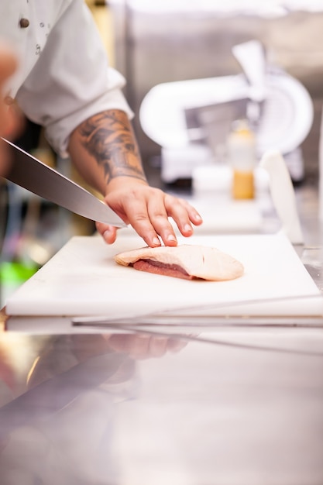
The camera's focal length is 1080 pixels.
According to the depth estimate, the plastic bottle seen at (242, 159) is 2.58 metres from the camera.
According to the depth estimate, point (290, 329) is 1.49 metres from the camera.
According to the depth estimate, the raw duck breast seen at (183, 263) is 1.64 metres from the camera.
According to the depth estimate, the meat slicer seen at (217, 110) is 3.27 metres from the camera.
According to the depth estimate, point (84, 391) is 1.33 metres from the camera.
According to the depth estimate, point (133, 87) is 3.32 metres from the camera.
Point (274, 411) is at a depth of 1.28 metres.
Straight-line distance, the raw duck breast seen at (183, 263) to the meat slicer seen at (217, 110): 1.70 metres.
